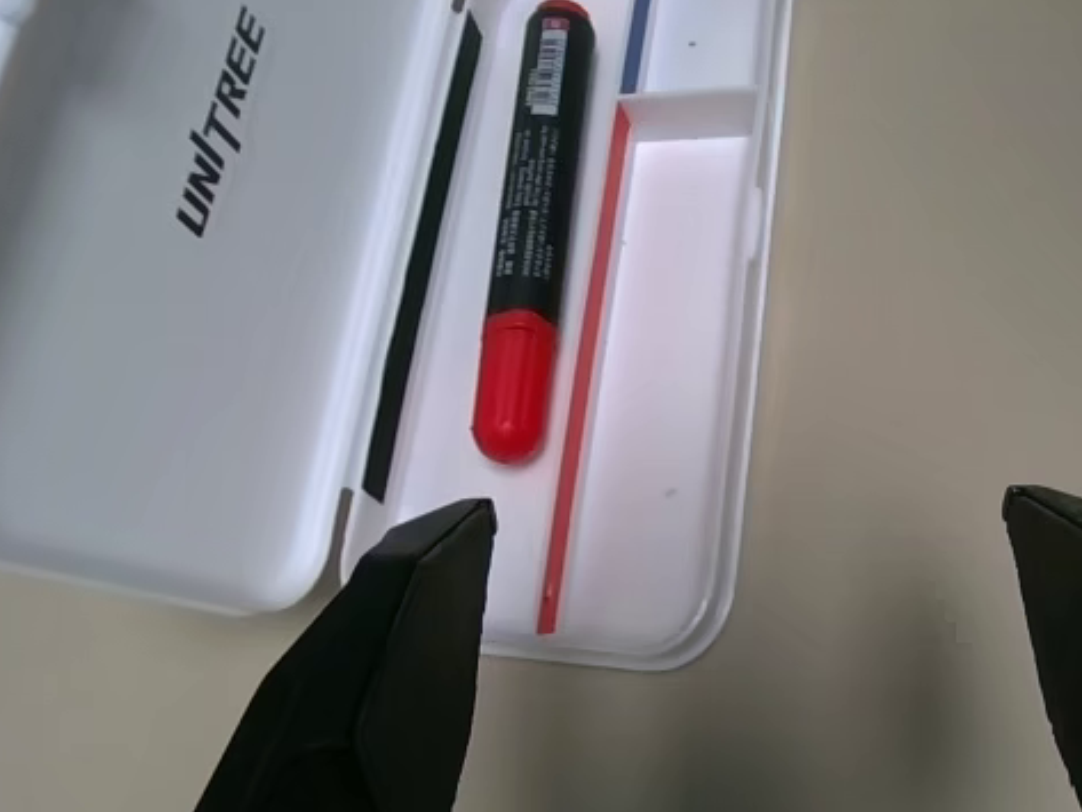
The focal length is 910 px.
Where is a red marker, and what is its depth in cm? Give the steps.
Pixel: (524, 305)
Edges: (500, 227), (568, 236)
Apparent span = √((568 − 500)² + (236 − 227)²) = 69 px
True span ≈ 1.6 cm
Depth = focal length × true span ÷ apparent span = 910 × 1.6 ÷ 69 = 21.1 cm
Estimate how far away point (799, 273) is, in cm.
21.4
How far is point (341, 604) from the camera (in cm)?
9.2
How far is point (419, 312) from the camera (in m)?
0.225
